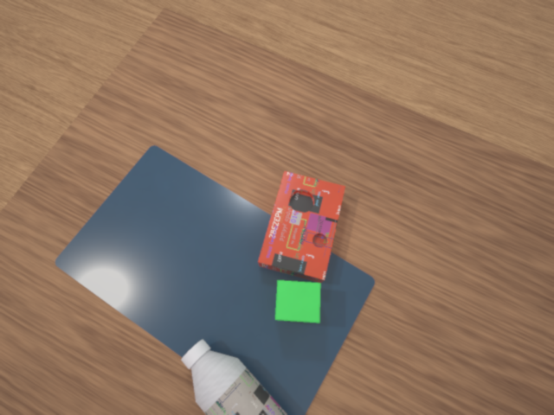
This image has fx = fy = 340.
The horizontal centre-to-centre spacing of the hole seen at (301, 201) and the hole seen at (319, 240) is 2.1 in.
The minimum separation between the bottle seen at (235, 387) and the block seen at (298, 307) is 2.3 in.
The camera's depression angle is 72°.
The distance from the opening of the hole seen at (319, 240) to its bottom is 0.3 in.
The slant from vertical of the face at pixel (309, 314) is 90°.
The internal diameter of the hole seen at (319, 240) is 0.7 in.
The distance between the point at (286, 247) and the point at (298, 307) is 2.9 in.
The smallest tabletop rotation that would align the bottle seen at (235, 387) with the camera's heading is 45°.
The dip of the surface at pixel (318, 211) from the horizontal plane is 0°.
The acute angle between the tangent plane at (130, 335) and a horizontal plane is 0°.
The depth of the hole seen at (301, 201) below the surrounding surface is 0.4 in.
